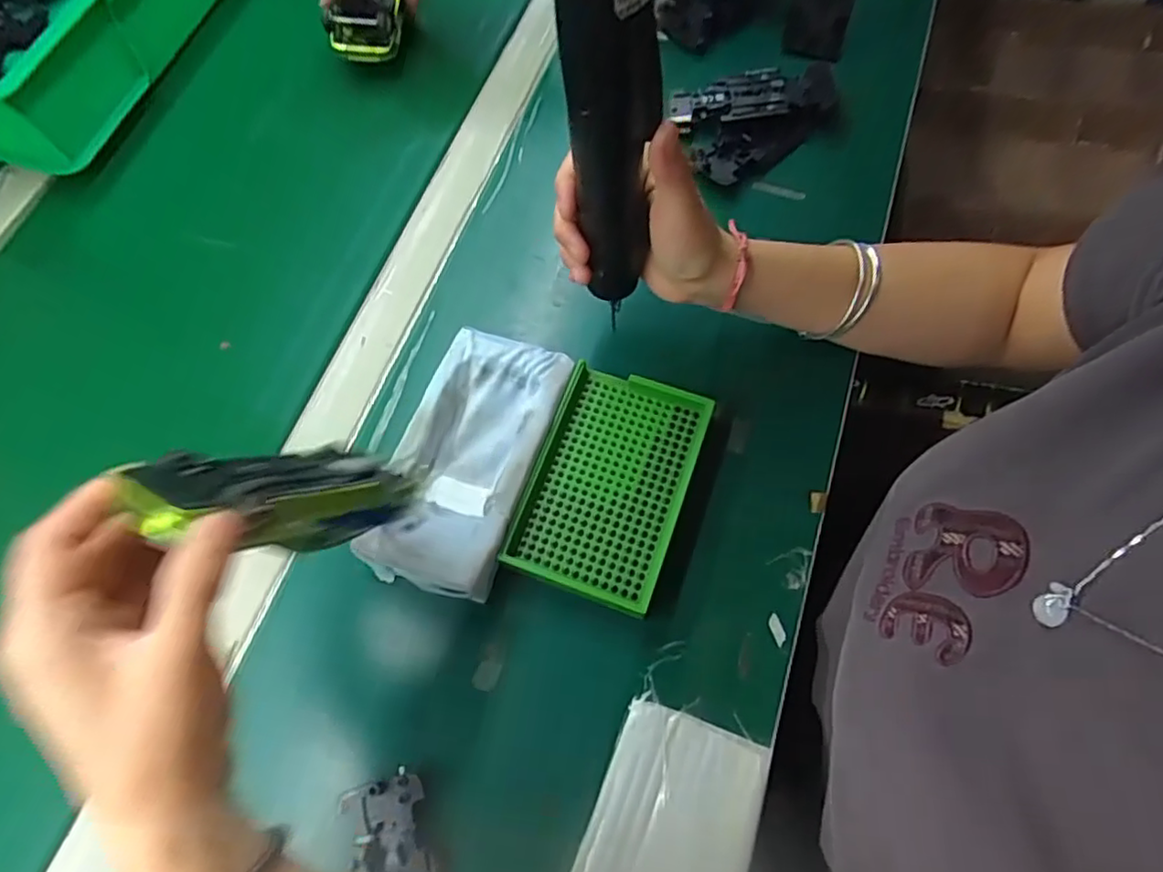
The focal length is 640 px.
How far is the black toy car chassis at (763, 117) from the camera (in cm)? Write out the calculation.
Opposite edges: (670, 121), (832, 69)
Actual size ≈ 13.2 cm
Size in pixels = √((832 - 670)² + (121 - 69)²) = 170 px
Depth = focal length · actual size / size in pixels = 640 · 13.2 / 170 = 49.7 cm
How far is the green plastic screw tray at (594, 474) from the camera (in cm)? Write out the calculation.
Opposite edges: (642, 376), (571, 590)
Actual size ≈ 13.7 cm
Size in pixels = √((642 - 571)² + (590 - 376)²) = 225 px
Depth = focal length · actual size / size in pixels = 640 · 13.7 / 225 = 39.0 cm
